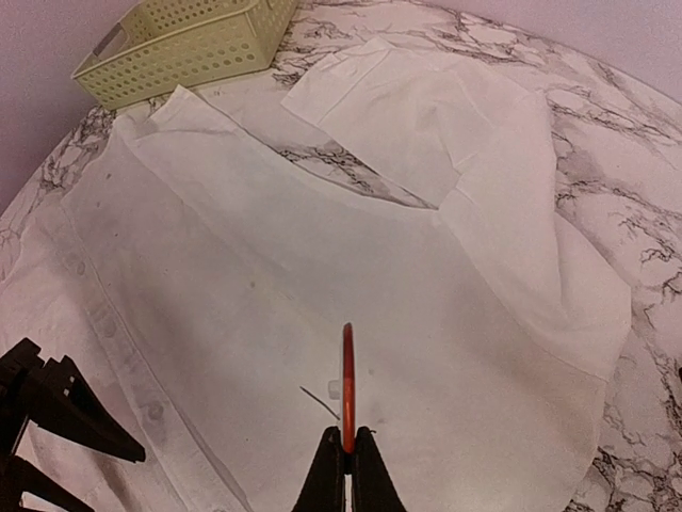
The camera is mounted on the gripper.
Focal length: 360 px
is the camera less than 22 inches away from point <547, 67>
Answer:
Yes.
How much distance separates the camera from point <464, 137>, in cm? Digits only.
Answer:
26.8
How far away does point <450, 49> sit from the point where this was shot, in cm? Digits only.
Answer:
32.6
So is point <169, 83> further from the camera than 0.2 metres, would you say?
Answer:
Yes.
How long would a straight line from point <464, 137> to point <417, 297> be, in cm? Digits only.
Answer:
13.8
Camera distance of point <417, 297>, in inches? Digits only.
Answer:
8.6
